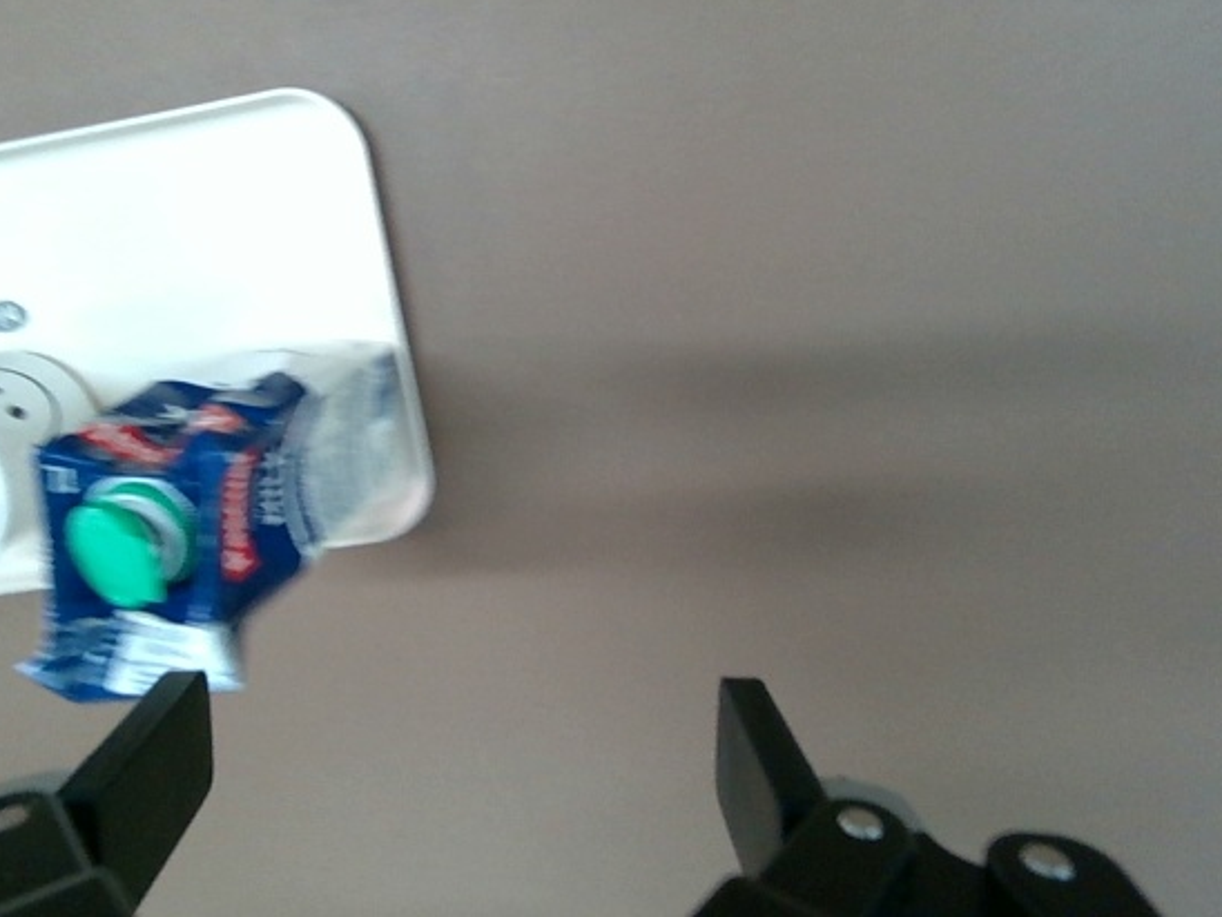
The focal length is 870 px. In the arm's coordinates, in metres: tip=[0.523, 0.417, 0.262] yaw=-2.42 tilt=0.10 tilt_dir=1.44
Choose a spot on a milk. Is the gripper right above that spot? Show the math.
Milk: at (170, 527)
Going straight down, the gripper lands at: (545, 406)
Gap right in the picture ≈ -0.095 m
Gap up in the picture ≈ 0.005 m, ignoring height (the point only appears below the landing spot because of the viewpoint)
Picture right, in the arm's axes = (cos(yaw), sin(yaw)) = (cos(-2.42), sin(-2.42)) = (-0.751, -0.661)
Picture up, in the arm's axes = (-sin(yaw), cos(yaw)) = (0.661, -0.751)
Move = gap right · picture right + gap up · picture up = -0.095 · (-0.751, -0.661) + 0.005 · (0.661, -0.751) = (0.075, 0.059) m
Goal = tip + move = (0.523, 0.417) + (0.075, 0.059) = (0.598, 0.476) m
Length of the move = √(0.075² + 0.059²) = 0.095 m
Lined up (within 0.02 m)? 0.095 ≥ 0.02, so no
